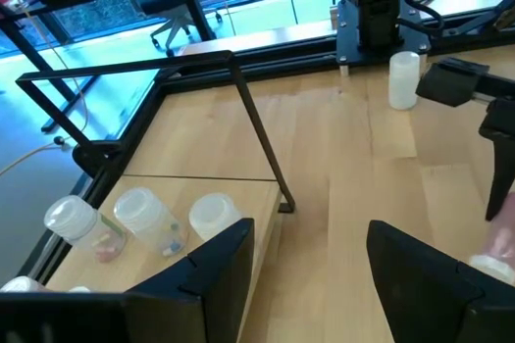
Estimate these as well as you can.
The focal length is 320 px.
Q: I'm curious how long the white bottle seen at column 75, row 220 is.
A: 2.6 inches.
